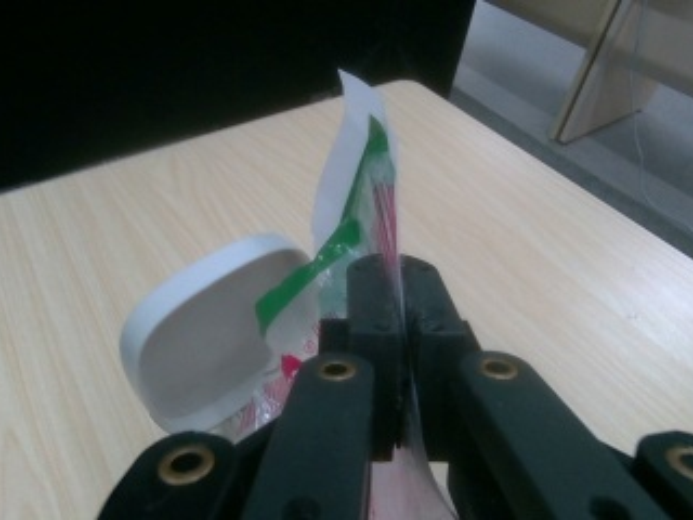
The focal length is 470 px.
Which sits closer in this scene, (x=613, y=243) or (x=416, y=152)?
(x=613, y=243)

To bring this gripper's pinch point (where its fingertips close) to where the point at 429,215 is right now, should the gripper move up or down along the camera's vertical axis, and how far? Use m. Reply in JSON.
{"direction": "up", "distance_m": 0.048}

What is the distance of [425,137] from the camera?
1.756 ft

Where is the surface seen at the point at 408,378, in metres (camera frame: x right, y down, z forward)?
(0.011, 0.021, 0.082)

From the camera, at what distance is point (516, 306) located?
377 millimetres

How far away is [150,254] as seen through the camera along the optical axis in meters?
0.386

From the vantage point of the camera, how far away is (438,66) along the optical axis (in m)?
1.364

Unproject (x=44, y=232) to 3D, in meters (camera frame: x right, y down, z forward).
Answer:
(-0.255, -0.023, 0.393)

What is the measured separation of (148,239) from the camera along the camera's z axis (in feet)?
1.302

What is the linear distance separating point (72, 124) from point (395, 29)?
0.772m

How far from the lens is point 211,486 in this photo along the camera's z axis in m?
0.053

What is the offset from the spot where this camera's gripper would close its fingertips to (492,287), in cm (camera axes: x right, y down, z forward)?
(11.3, 1.6, 27.7)

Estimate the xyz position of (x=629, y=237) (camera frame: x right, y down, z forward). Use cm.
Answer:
(26.7, -2.2, 44.5)

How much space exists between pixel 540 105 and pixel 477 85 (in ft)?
0.913

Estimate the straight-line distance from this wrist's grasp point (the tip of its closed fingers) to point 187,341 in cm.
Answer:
7.4

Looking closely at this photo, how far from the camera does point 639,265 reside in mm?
420

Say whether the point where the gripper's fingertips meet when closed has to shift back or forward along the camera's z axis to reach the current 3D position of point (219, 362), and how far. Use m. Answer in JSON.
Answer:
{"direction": "forward", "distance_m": 0.060}

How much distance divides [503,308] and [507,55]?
88.40 inches

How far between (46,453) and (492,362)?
11.92 inches

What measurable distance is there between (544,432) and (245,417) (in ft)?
0.517

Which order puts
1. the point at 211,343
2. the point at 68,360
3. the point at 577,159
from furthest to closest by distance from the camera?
1. the point at 577,159
2. the point at 68,360
3. the point at 211,343

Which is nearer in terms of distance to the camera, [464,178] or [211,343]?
[211,343]

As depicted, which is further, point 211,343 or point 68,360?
point 68,360

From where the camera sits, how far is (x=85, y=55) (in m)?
0.679

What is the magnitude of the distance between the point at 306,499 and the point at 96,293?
1.179 ft

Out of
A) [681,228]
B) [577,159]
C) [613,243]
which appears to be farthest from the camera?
[577,159]

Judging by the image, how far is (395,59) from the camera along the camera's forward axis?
3.974 feet
